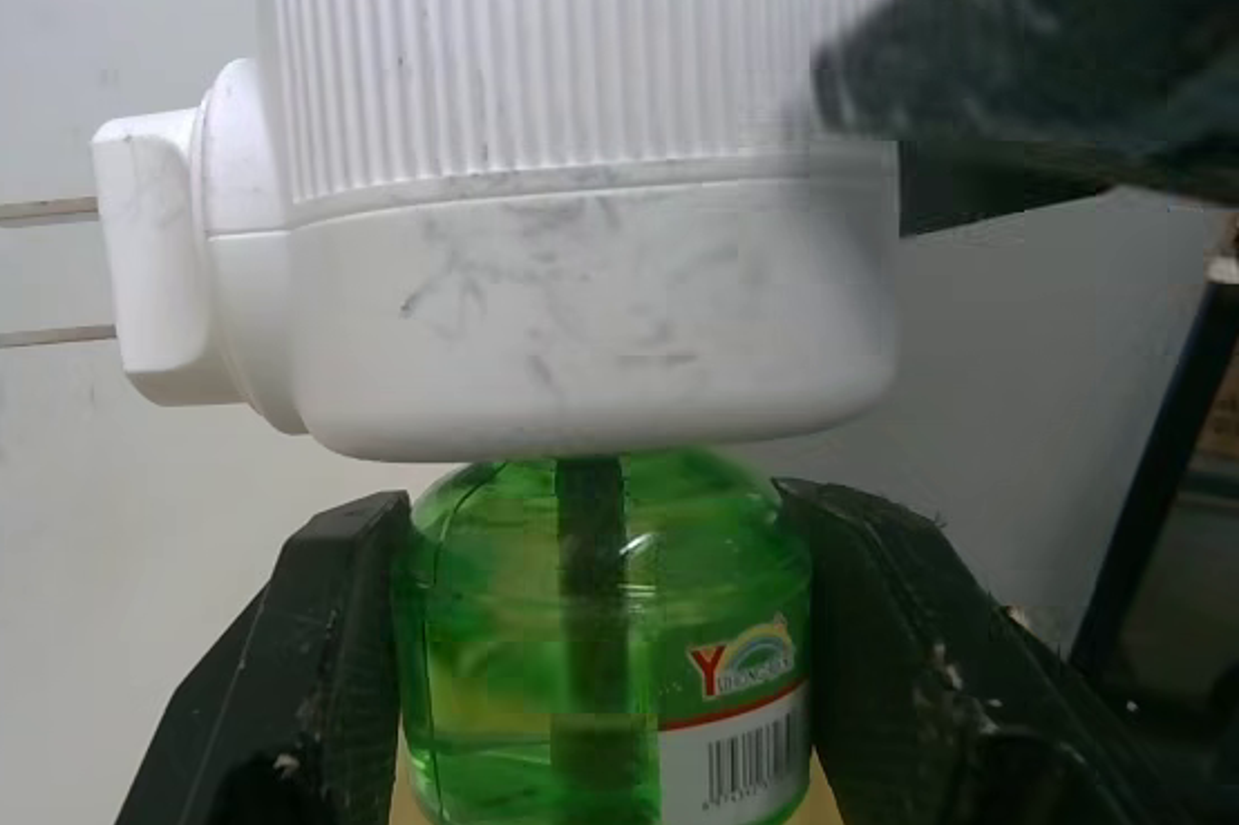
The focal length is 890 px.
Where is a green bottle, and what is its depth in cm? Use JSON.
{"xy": [600, 613], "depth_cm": 7.5}
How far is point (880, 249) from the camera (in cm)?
6.6
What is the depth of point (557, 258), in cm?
6.0
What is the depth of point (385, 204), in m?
0.062
